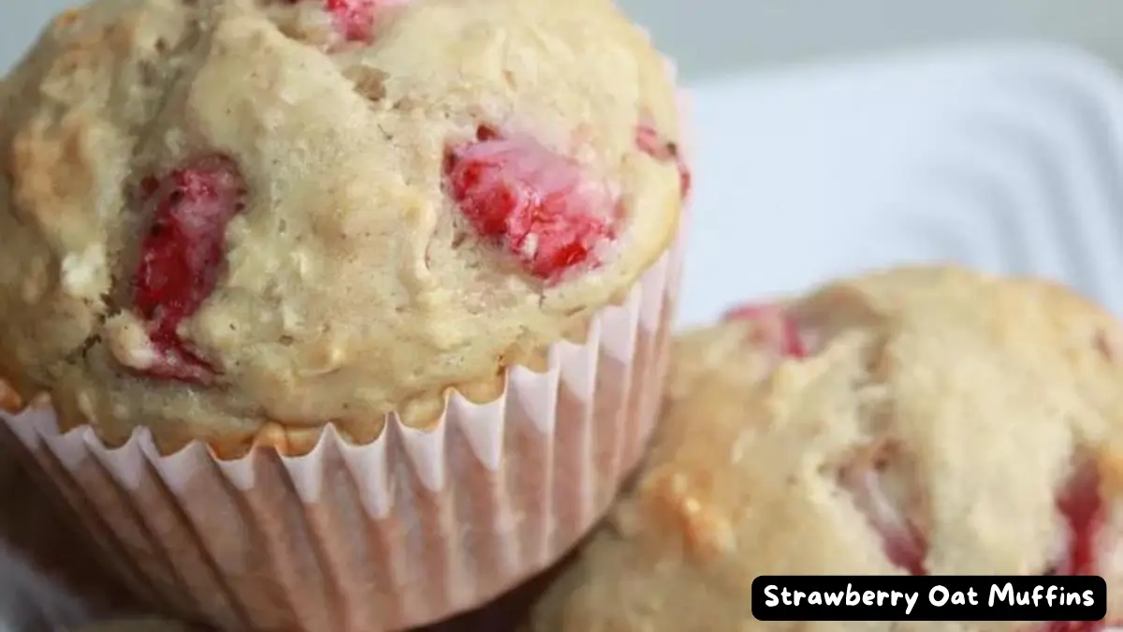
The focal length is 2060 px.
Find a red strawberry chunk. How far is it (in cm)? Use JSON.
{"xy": [184, 257], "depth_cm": 19.5}
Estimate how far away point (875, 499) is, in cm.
21.6
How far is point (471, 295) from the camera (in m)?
0.20
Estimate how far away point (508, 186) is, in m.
0.20
